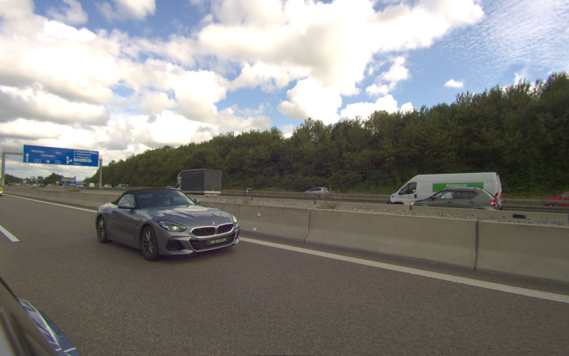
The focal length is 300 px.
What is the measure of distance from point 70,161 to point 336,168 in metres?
64.0

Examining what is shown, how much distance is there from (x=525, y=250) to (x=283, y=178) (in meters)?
61.0

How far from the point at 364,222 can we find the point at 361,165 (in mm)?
49089

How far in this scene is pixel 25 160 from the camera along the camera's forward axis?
6603cm

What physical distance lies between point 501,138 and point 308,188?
31208 millimetres

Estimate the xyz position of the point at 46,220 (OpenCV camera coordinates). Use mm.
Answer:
(-10102, 1837, 12788)

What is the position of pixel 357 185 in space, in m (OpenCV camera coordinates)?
(14.22, 1.59, 54.26)

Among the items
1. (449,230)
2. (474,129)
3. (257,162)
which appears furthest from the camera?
(257,162)

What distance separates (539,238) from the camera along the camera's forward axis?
14.7ft

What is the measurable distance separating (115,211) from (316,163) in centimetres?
5366

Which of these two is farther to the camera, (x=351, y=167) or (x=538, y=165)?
(x=351, y=167)

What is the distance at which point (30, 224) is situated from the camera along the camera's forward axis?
11.6m

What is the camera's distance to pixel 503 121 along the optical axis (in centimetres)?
4192

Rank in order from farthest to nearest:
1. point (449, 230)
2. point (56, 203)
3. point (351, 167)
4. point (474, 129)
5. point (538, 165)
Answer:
point (351, 167) > point (474, 129) > point (538, 165) > point (56, 203) > point (449, 230)

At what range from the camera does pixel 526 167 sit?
3904 cm

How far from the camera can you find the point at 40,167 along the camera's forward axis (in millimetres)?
68001

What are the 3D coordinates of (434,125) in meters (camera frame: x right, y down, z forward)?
(24.94, -8.07, 47.81)

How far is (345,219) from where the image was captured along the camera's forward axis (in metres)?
6.60

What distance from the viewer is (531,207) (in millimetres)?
11537

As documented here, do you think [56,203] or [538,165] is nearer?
[56,203]

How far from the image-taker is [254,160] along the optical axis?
72805 mm

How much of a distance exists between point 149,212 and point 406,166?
51.0m
